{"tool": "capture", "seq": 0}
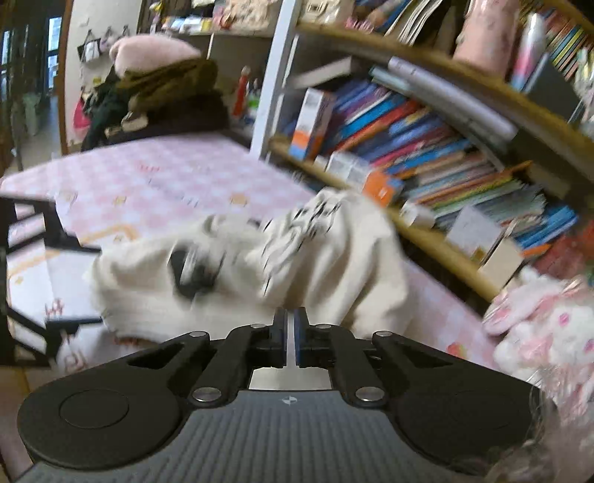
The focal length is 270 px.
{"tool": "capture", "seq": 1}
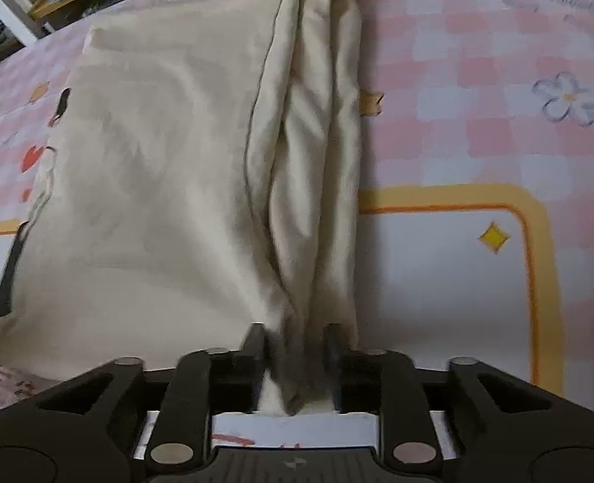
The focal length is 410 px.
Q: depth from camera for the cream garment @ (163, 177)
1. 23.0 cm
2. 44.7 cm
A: 1.
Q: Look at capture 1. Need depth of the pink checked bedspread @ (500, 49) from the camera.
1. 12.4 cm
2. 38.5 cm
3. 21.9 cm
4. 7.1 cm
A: 3.
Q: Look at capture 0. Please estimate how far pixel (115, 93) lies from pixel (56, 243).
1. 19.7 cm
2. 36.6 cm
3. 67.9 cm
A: 3.
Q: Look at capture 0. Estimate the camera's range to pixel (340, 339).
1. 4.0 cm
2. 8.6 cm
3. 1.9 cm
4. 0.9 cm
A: 2.
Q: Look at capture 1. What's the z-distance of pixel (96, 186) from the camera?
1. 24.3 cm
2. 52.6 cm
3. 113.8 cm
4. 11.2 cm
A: 1.
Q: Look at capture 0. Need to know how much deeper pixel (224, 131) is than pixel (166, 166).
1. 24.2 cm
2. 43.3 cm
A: 1.
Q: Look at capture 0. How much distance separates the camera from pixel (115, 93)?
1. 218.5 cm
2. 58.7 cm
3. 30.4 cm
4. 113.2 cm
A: 2.
